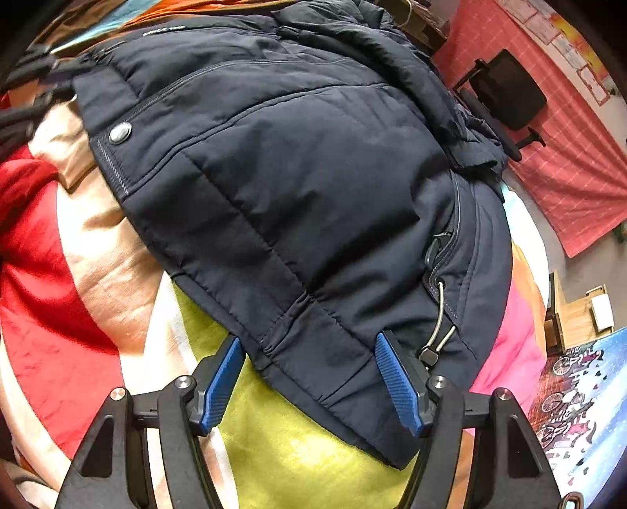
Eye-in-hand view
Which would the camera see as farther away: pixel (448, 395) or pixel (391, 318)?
pixel (391, 318)
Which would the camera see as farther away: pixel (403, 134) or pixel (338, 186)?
pixel (403, 134)
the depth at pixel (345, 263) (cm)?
13.0 cm
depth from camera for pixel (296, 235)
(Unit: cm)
12.1 cm
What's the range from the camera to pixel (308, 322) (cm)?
11.9 cm
